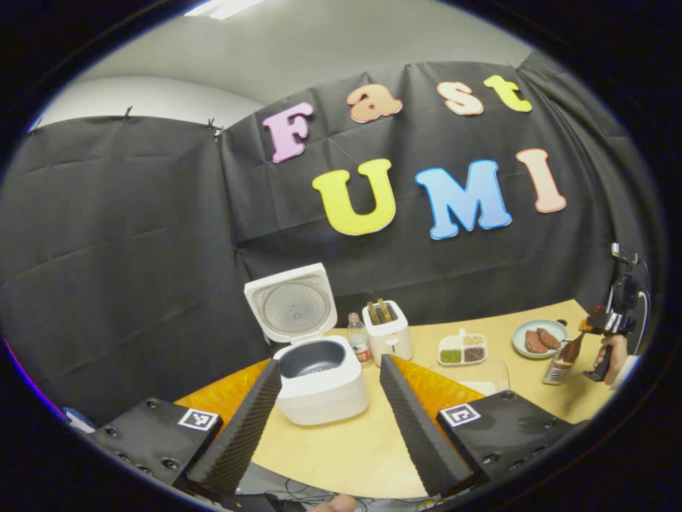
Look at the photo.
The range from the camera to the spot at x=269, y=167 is 1084 mm.
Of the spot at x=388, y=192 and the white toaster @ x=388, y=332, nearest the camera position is the white toaster @ x=388, y=332.
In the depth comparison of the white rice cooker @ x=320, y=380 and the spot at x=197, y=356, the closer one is the white rice cooker @ x=320, y=380.
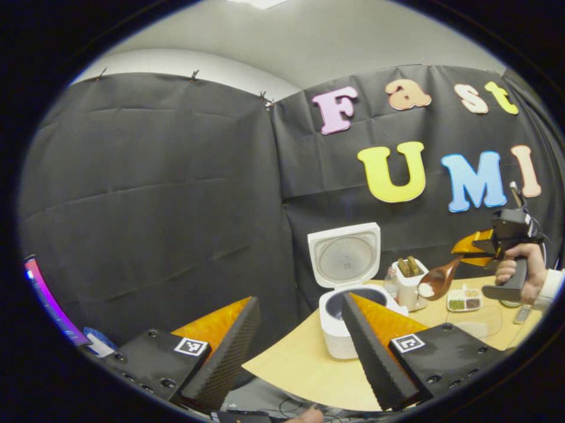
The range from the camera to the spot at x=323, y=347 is 473 mm.
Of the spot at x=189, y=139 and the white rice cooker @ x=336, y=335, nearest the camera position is the white rice cooker @ x=336, y=335.
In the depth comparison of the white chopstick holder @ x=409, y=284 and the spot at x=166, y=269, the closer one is the white chopstick holder @ x=409, y=284.
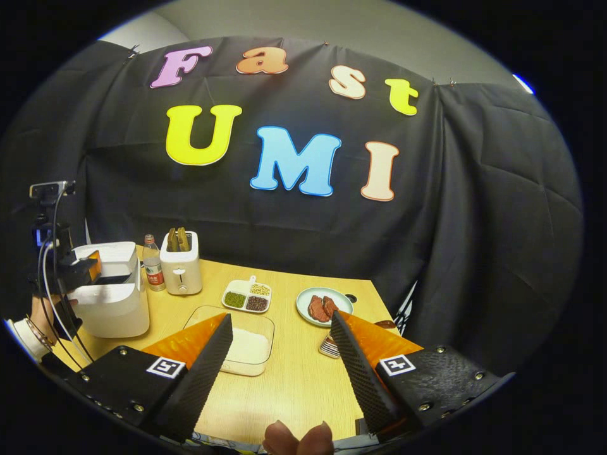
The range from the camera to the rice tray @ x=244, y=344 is 419 mm.
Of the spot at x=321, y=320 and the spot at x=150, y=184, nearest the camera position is the spot at x=321, y=320.
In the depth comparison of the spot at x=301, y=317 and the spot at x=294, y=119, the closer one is the spot at x=301, y=317.
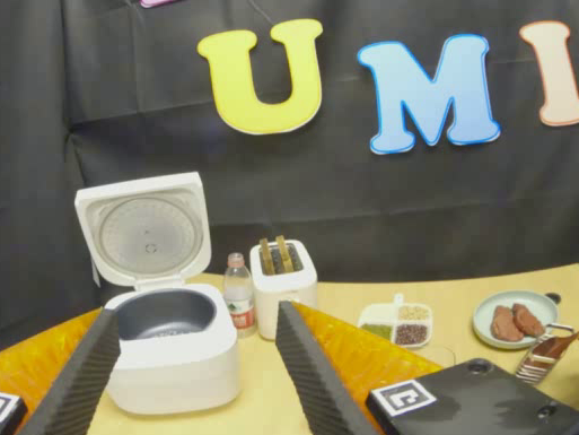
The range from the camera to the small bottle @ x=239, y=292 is 770 mm.
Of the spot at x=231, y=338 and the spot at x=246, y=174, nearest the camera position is the spot at x=231, y=338.
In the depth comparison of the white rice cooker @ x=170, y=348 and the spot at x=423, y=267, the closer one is the white rice cooker @ x=170, y=348.
